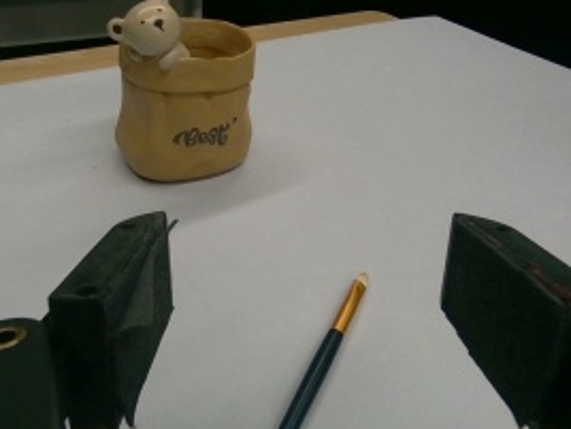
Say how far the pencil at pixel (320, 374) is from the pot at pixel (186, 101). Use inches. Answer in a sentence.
Going straight from the pencil to the pot covers 6.2 in.
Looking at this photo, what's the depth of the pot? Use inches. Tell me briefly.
The camera depth at the pot is 9.9 in.
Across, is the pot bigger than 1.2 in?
yes
